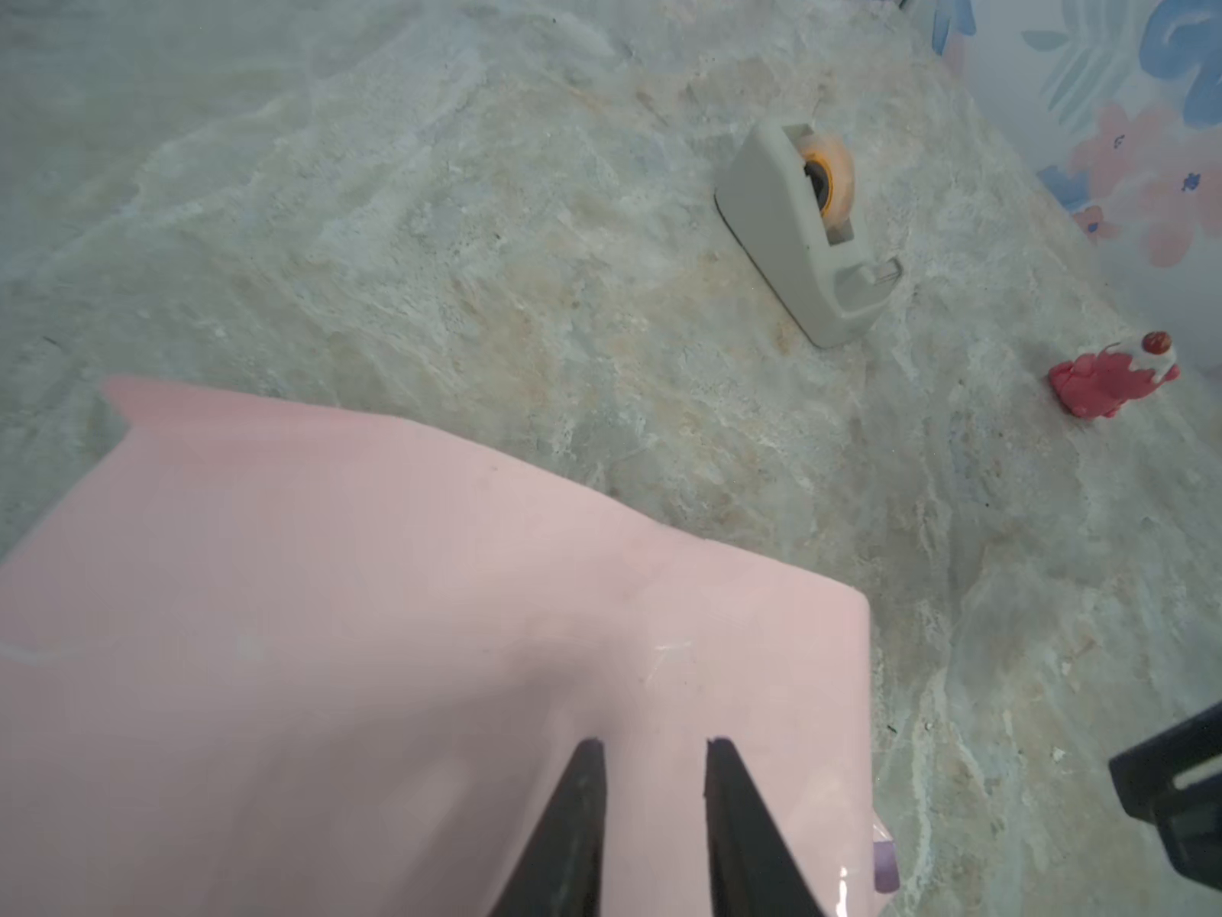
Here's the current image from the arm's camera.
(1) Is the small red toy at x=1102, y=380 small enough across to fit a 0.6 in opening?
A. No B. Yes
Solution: A
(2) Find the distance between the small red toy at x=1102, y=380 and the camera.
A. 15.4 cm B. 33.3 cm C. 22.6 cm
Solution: B
